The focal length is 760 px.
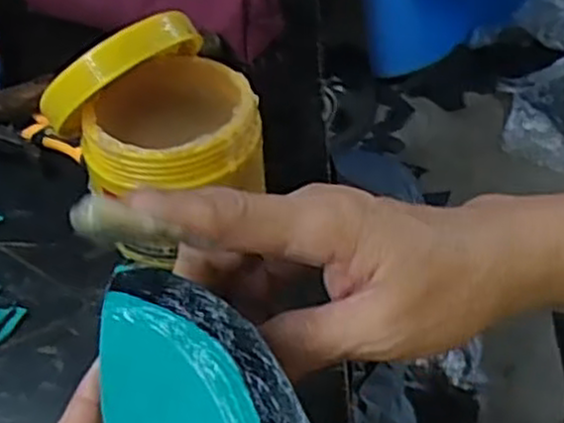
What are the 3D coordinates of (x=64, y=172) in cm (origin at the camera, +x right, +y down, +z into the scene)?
(-14.0, -2.5, 48.6)

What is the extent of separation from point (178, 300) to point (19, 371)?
0.591ft

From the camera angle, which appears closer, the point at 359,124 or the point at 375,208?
the point at 375,208

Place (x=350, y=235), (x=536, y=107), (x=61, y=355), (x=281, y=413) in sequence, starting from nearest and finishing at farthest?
(x=281, y=413)
(x=350, y=235)
(x=61, y=355)
(x=536, y=107)

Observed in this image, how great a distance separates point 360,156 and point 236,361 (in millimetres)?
1144

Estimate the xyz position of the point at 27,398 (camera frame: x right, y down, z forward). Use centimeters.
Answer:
(-12.5, 9.2, 37.1)

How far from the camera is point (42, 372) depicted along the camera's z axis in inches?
15.02

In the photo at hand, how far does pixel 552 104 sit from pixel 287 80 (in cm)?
118.6

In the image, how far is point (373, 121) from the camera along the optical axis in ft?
5.706

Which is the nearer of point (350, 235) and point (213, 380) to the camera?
point (213, 380)

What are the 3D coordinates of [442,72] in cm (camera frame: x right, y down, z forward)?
(37.6, -32.5, 178.5)

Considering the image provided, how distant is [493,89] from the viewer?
1.754m

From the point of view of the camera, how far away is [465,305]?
272 mm

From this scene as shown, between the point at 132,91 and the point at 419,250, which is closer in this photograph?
the point at 419,250

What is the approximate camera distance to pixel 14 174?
19.04 inches

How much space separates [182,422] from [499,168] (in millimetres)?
1378

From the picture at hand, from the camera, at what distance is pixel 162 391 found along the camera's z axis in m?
0.232

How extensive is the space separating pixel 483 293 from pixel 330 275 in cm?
5.5

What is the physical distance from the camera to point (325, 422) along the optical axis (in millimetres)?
347

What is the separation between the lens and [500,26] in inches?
67.95

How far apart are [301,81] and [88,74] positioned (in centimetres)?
20.7

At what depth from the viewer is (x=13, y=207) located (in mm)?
465

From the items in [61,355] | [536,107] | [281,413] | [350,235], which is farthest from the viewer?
[536,107]
